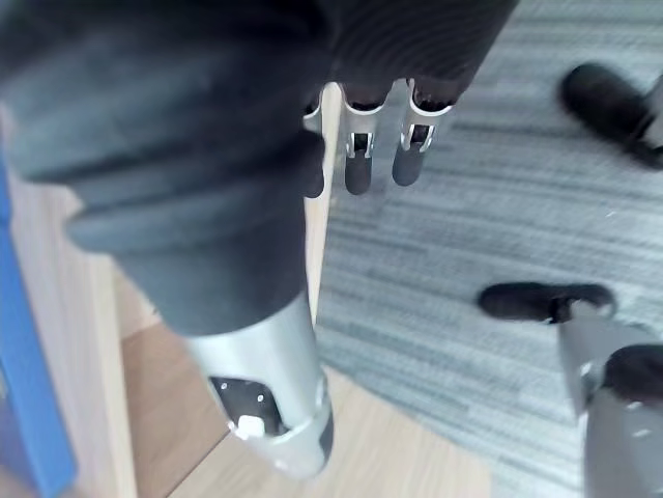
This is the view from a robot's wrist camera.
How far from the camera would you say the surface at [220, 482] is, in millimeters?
roughly 453 millimeters
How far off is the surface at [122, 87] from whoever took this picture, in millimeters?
roughly 34 millimeters
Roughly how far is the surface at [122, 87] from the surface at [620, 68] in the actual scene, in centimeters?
roughly 62.5 centimeters
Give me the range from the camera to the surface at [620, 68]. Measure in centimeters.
roughly 41.8 centimeters
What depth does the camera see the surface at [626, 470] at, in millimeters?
roughly 243 millimeters
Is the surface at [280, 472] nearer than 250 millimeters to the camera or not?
no
